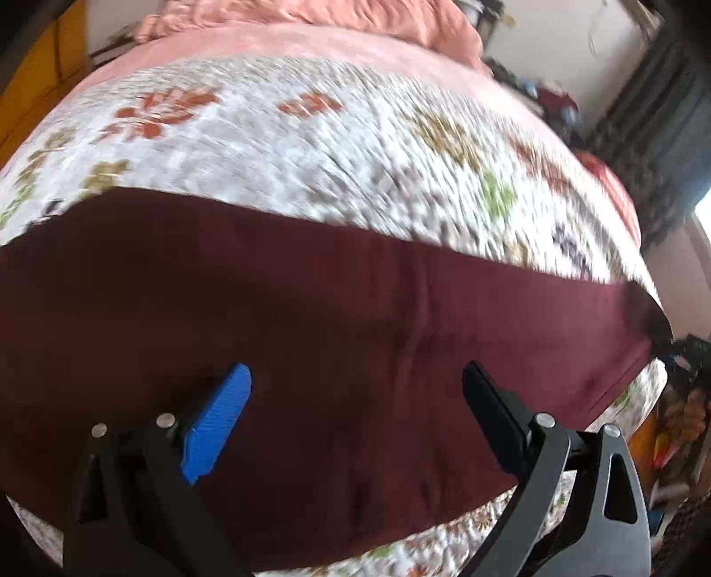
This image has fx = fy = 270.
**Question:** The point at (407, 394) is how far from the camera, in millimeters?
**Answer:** 140

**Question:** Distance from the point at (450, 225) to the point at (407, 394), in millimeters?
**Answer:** 150

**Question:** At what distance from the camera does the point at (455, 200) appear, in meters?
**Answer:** 0.243

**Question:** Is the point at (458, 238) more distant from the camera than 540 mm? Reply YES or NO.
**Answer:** NO

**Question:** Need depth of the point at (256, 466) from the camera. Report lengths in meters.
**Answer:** 0.104

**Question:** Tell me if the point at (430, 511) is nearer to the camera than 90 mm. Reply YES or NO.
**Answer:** NO

